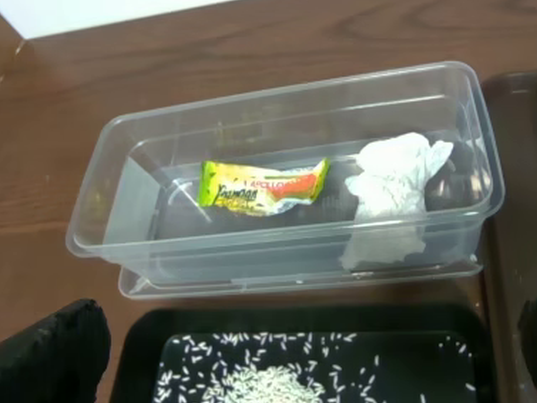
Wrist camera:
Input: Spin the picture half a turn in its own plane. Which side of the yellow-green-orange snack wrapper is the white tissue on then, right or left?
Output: Left
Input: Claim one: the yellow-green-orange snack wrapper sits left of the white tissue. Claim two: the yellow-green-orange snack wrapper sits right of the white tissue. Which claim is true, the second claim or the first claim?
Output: The first claim
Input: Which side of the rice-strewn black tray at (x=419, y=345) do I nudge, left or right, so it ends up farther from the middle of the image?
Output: Left
